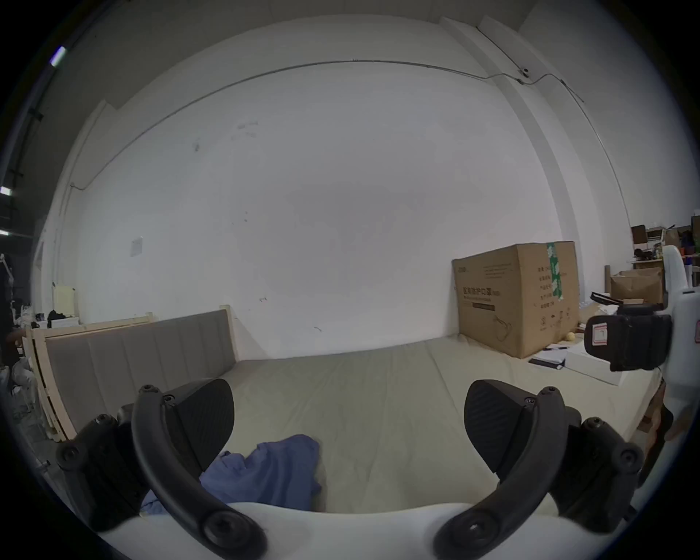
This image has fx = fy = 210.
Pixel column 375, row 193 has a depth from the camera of 128 cm.
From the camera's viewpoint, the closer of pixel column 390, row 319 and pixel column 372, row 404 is pixel column 372, row 404.
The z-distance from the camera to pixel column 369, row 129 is 129 cm.
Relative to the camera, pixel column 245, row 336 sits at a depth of 123 cm.
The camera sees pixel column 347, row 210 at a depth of 127 cm.
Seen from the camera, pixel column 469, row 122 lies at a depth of 130 cm.
